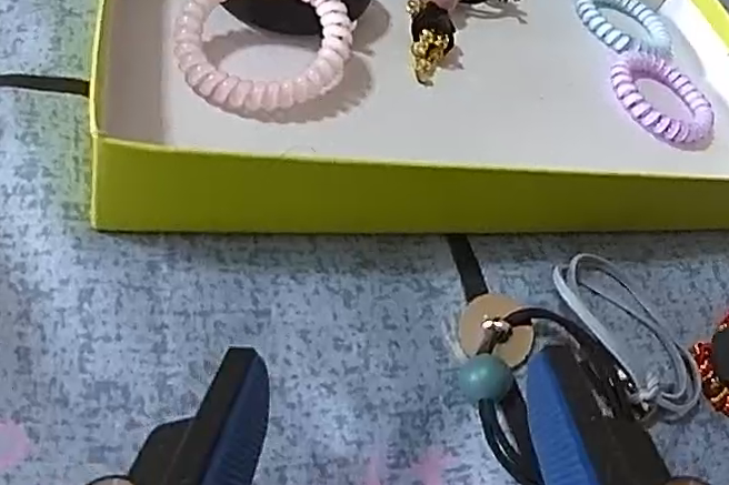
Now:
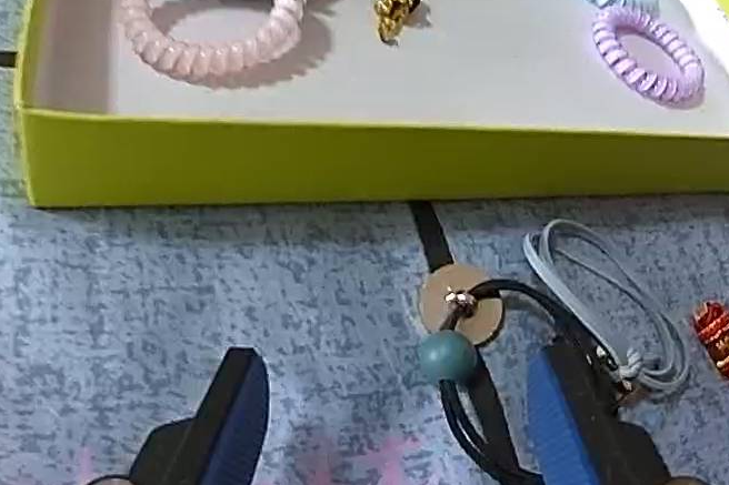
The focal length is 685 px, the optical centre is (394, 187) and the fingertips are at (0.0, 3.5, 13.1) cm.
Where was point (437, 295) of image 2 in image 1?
[475, 321]
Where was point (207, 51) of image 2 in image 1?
[259, 87]
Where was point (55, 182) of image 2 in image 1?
[120, 208]
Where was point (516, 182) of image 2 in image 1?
[543, 218]
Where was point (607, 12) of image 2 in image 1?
[624, 57]
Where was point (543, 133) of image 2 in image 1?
[567, 174]
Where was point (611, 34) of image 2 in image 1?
[628, 78]
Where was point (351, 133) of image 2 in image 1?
[395, 171]
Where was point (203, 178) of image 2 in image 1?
[259, 208]
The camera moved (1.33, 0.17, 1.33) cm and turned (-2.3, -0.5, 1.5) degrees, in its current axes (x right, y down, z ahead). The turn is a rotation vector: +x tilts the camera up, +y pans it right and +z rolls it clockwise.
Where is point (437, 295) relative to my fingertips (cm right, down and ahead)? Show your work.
In image 1: (475, 321)
Lens distortion: small
Corrected for the turn = (475, 321) rotated by (2.3, 0.5, -1.5) degrees = (484, 291)
Shift in x = 484 − 437 = 47 px
Pixels from centre = 484 − 394 = 90 px
Depth = (focal length × move right − pixels from centre × move ahead) ÷ shift = (685 × 1.33 − 90 × 1.33) ÷ 47 = (911.05 − 119.7) ÷ 47 = 791.35 ÷ 47 = 16.8 cm
Right of the camera = (x − centre x) × depth ÷ focal length = (437 − 394) × 16.8 ÷ 685 = 1.1 cm
Down from the camera = (y − centre y) × depth ÷ focal length = (295 − 187) × 16.8 ÷ 685 = 2.6 cm
Offset = (right, down, depth) − fingertips = (1.1, 2.6, 16.8) − (0.0, 3.5, 13.1) = (1.1, -0.9, 3.7) cm
Between the fingers? no
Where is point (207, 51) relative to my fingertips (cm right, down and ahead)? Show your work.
In image 1: (259, 87)
Lens distortion: too large to triangulate
Depth by eye ≈ 18.5 cm
Right of the camera ≈ -5.3 cm
Down from the camera ≈ -3.8 cm
Offset = (right, down, depth) − fingertips = (-5.3, -3.8, 18.5) − (0.0, 3.5, 13.1) = (-5.3, -7.3, 5.4) cm
Between the fingers? no
